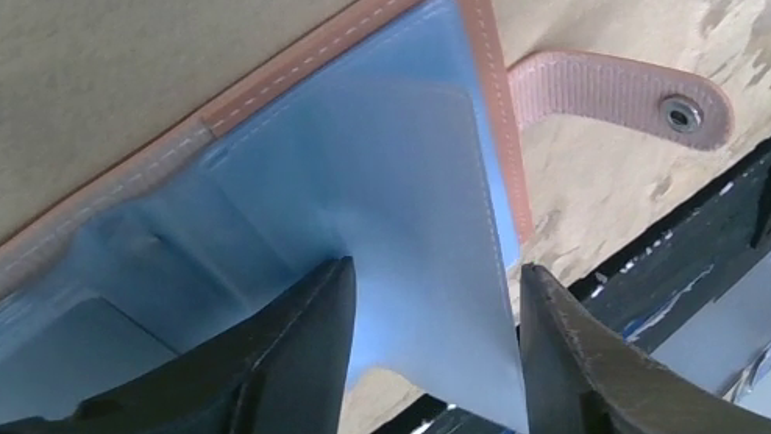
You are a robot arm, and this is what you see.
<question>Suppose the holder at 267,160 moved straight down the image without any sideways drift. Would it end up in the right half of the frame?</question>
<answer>No</answer>
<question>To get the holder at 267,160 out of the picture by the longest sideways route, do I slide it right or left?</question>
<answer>Right</answer>
